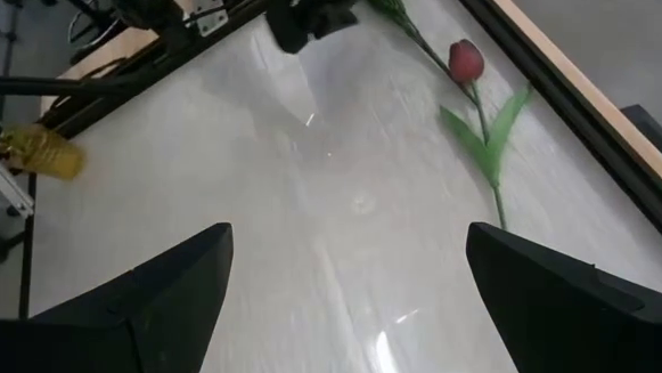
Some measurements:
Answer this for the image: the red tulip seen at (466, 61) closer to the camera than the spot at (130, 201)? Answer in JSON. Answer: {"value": true}
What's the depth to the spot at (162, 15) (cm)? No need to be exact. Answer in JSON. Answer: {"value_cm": 53}
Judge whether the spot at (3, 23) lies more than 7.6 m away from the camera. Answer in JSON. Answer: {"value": false}
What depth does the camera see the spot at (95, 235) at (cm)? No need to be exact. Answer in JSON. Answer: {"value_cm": 54}
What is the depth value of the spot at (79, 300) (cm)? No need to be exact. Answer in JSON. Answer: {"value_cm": 6}
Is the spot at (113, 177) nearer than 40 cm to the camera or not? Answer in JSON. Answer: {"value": false}
